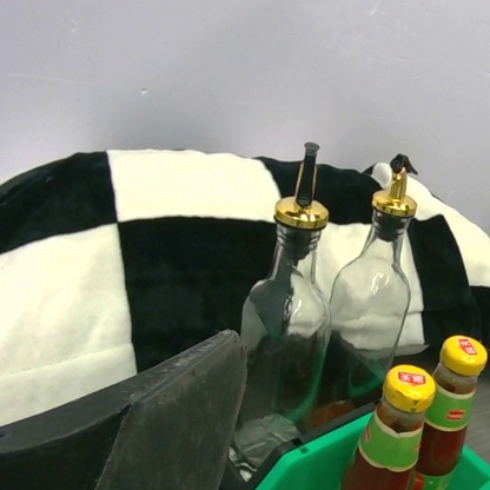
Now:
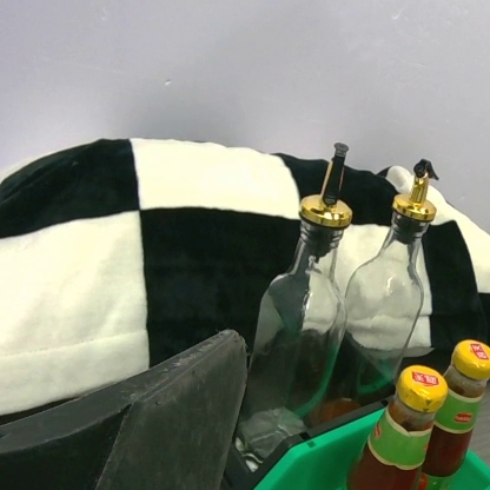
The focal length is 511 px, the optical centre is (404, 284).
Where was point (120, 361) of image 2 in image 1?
[107, 376]
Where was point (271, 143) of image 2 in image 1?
[252, 147]
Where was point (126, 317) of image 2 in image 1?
[110, 332]
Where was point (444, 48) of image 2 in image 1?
[424, 41]
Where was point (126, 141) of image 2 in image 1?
[103, 154]
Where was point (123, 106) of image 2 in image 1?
[99, 118]
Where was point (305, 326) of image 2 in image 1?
[289, 331]
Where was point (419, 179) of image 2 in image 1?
[397, 174]
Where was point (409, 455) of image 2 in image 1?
[400, 456]
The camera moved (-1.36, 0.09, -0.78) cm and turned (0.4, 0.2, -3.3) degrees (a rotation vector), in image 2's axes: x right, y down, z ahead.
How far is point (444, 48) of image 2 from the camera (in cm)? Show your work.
Same point in image 1: (424, 41)
Lens distortion: small
Corrected for the turn = (424, 41) rotated by (-0.4, -0.2, 3.3) degrees = (436, 47)
Disparity in x = 436 − 444 = -8 px, too small to triangulate
Estimated depth ≈ 76.3 cm
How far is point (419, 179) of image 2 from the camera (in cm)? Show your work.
Same point in image 1: (397, 174)
Lens distortion: small
Corrected for the turn = (397, 174) rotated by (-0.4, -0.2, 3.3) degrees = (401, 177)
Disparity in x = 401 − 419 = -18 px
Pixels from centre = 401 − 404 = -3 px
Depth = (focal length × move right − pixels from centre × move ahead) ÷ disparity = (511 × (-1.36) − (-3) × (-0.78)) ÷ (-18) = (-694.96 − 2.34) ÷ (-18) = -697.3 ÷ (-18) = 38.7 cm
